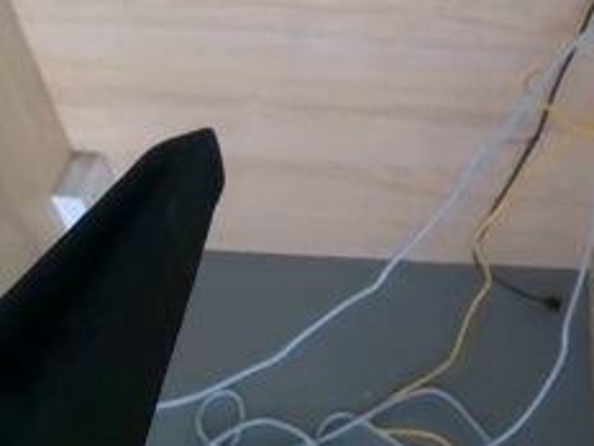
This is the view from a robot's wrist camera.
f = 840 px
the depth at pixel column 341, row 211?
1.33 meters
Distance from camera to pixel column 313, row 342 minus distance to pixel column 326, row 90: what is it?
0.18 meters
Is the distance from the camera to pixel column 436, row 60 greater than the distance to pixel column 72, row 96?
Nope
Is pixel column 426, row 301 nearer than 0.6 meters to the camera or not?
Nope
